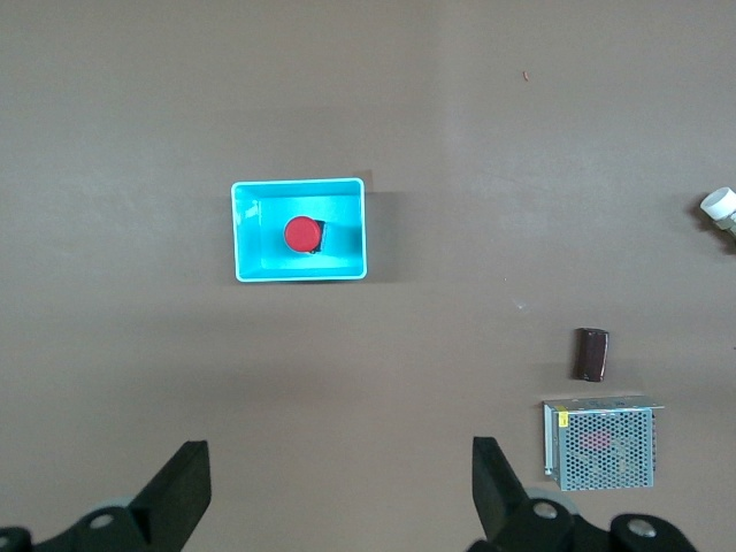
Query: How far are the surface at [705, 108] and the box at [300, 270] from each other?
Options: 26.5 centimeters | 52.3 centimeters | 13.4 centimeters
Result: 52.3 centimeters
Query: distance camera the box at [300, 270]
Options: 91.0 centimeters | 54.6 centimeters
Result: 54.6 centimeters
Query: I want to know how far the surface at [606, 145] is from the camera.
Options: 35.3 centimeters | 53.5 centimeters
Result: 53.5 centimeters
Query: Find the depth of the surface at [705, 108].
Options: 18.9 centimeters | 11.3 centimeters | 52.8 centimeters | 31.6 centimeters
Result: 52.8 centimeters
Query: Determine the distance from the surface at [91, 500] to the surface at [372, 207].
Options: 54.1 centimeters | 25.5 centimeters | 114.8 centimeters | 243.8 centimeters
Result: 54.1 centimeters
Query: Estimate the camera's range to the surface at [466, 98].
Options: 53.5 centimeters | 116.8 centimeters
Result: 53.5 centimeters
